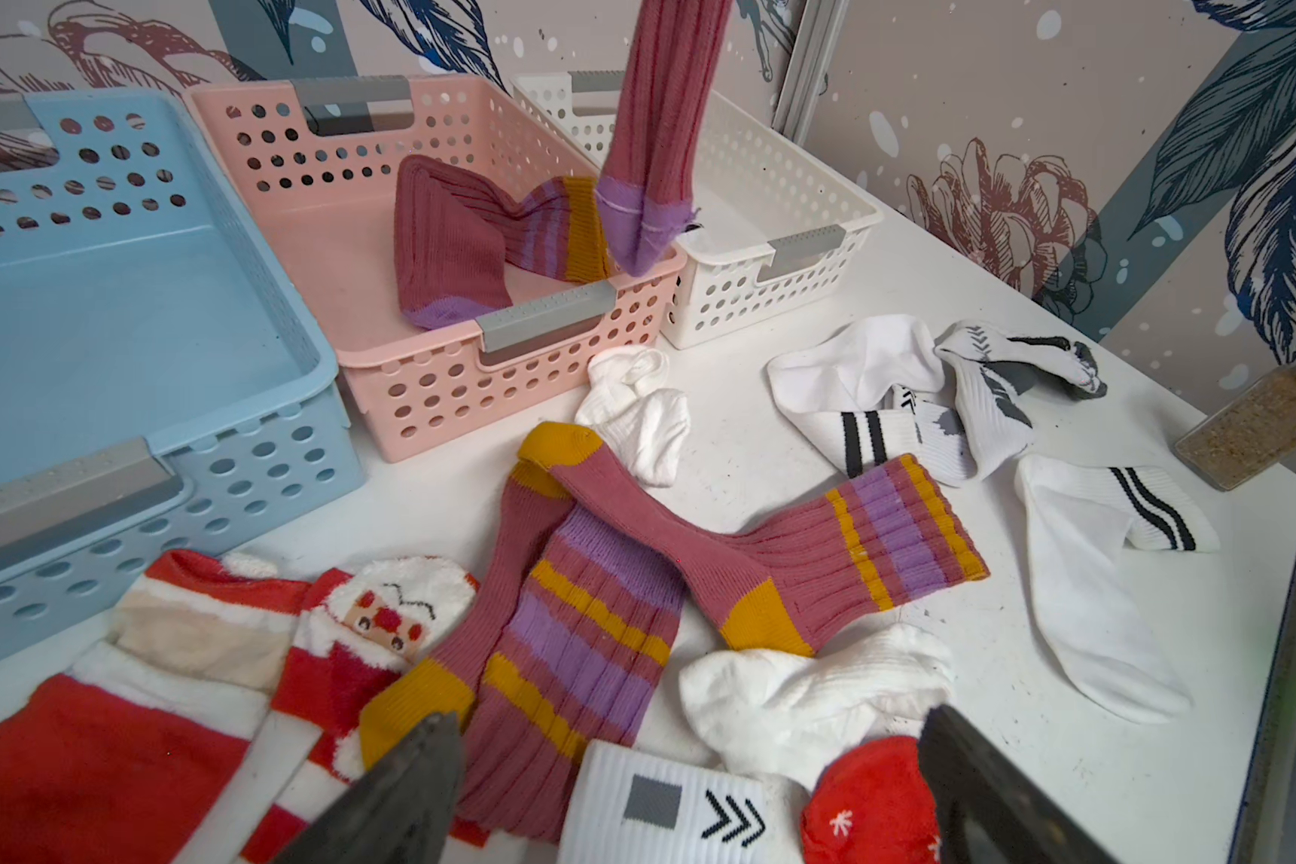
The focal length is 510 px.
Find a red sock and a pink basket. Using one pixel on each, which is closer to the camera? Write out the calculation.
Red sock: at (644, 190), depth ≈ 25.0 cm
Pink basket: at (312, 183), depth ≈ 40.5 cm
Comparison: 25.0 < 40.5
Answer: red sock
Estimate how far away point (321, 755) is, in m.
0.201
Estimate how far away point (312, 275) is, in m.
0.366
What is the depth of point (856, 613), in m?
0.281
